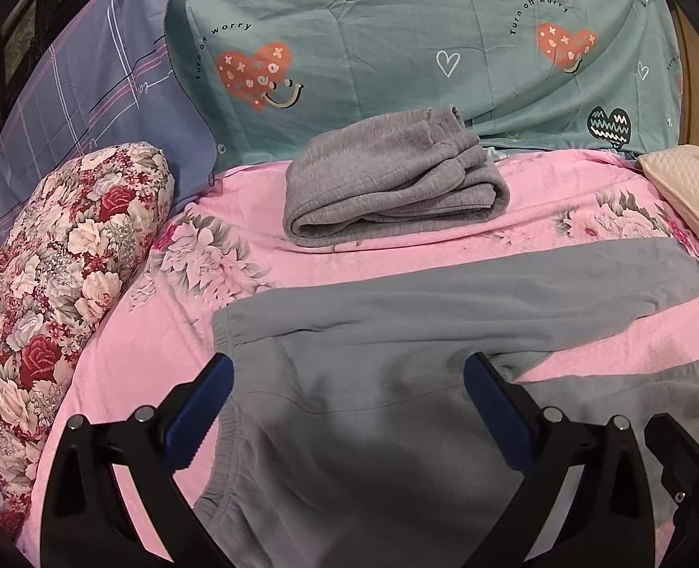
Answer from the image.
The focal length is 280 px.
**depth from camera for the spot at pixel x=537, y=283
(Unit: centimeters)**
Somewhere near 21.8 cm.

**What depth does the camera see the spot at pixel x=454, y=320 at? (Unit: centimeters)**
That's 20.7 cm.

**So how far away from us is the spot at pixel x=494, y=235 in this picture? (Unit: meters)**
0.274 m from the camera.

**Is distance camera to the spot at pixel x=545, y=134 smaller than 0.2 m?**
no

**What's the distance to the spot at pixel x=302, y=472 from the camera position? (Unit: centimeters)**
It's about 13.9 cm away.

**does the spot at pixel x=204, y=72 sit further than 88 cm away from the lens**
no

